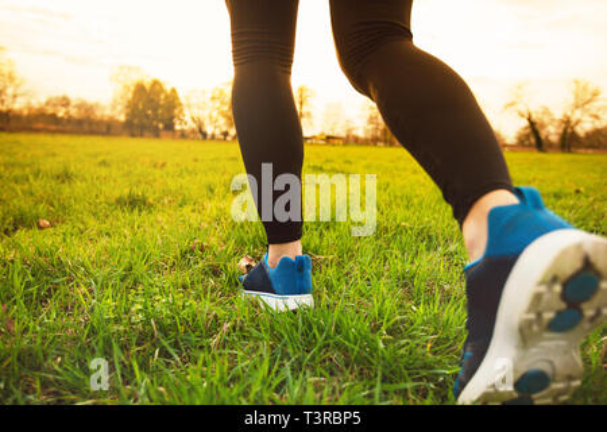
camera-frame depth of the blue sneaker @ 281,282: 80.1 centimetres
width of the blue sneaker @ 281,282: 8.9 centimetres
